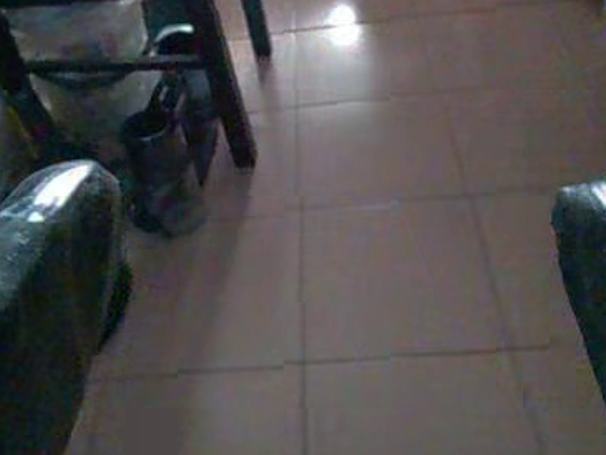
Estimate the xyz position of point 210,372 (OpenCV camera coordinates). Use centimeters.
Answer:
(-12.7, 19.5, 94.2)

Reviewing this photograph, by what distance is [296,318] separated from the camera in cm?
98.0

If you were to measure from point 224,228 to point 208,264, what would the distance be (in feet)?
0.247

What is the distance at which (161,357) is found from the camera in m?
0.966

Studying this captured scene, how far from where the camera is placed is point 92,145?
121.0cm

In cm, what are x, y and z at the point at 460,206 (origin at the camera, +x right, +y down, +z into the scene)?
(24.7, -3.5, 107.4)

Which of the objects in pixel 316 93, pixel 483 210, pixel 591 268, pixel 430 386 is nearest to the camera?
pixel 591 268

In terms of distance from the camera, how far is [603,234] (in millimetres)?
87

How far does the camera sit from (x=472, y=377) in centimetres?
89.4

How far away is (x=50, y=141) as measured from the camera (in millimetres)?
1139

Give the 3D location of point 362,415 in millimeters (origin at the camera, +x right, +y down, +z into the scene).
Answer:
(74, 234, 882)

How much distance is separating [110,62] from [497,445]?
781 mm

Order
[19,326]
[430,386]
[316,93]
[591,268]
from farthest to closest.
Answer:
[316,93] > [430,386] > [591,268] > [19,326]

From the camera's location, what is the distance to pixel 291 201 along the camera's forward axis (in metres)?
1.128

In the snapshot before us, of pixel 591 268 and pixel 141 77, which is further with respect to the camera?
pixel 141 77

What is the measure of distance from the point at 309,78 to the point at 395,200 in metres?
0.378

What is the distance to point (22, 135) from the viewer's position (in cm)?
128.2

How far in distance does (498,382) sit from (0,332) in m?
0.887

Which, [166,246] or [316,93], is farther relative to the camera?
[316,93]

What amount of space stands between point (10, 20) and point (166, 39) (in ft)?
0.924

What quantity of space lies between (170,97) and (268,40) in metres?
0.406

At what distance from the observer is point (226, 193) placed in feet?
3.804

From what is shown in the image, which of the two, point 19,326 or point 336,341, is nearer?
point 19,326
